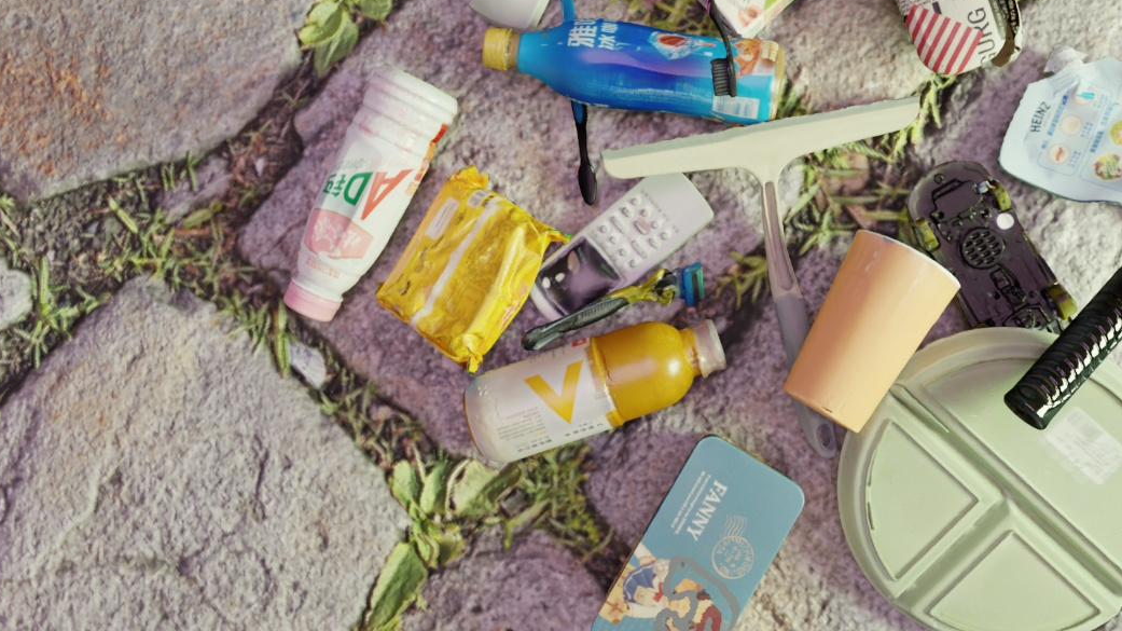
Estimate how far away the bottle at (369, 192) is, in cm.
75.2
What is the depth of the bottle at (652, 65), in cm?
72.9
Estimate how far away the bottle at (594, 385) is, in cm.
71.6
